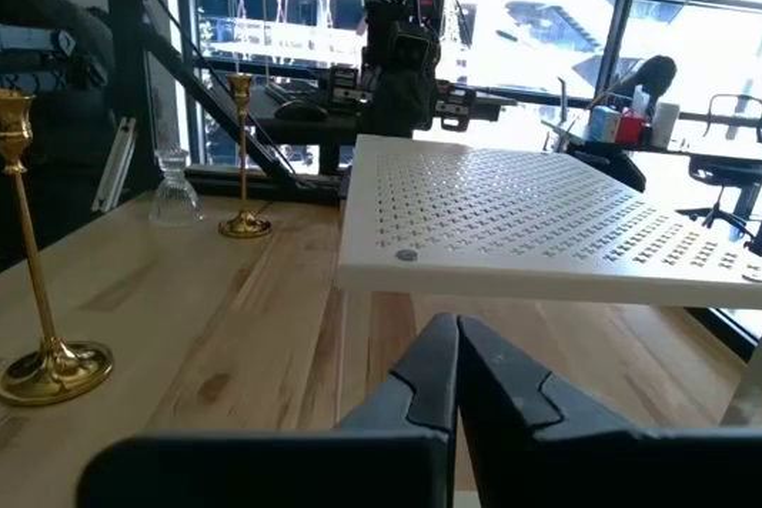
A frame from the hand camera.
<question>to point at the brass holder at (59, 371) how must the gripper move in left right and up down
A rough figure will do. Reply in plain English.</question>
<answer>0.26 metres to the left and 0.13 metres down in the gripper's frame.</answer>
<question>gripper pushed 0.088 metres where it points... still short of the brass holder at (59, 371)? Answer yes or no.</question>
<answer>Yes.</answer>
